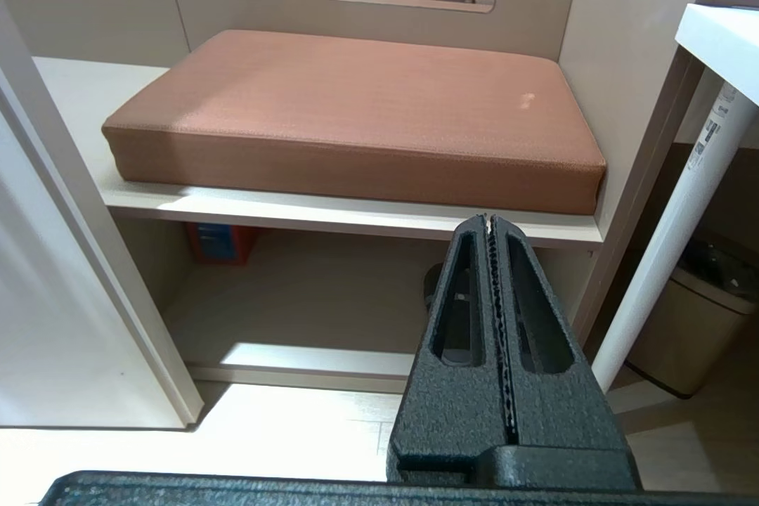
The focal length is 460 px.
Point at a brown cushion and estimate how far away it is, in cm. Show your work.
Pixel: (356, 112)
Edge pixels: (128, 101), (592, 136)
Size in the image = √((592 - 128)² + (136 - 101)²) = 465 px
True size ≈ 65.9 cm
Distance = focal length · true size / size in the image = 460 · 65.9 / 465 = 65.2 cm
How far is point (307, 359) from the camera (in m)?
0.861
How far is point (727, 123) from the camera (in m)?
0.427
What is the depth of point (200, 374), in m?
0.856
